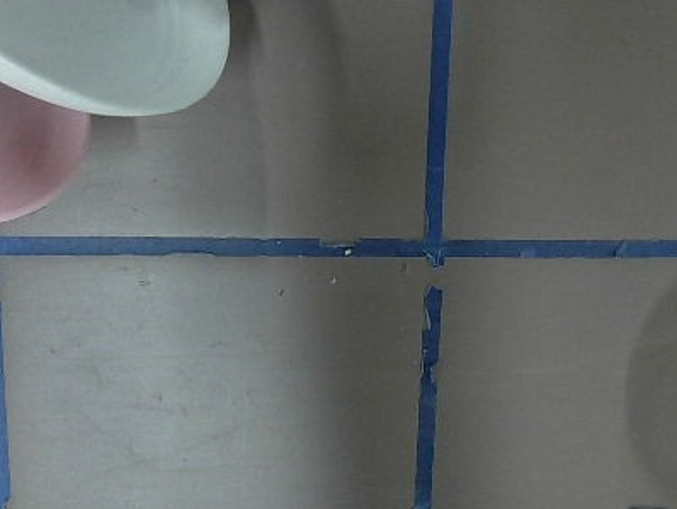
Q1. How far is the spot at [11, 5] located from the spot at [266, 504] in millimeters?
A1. 307

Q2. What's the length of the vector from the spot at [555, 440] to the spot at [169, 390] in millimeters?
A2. 226

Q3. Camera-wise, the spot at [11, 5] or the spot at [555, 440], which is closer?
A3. spot at [11, 5]

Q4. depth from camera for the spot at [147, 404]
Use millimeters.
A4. 439

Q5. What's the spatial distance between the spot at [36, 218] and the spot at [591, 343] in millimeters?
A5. 316

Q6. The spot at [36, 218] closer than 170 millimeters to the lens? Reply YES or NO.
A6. NO.

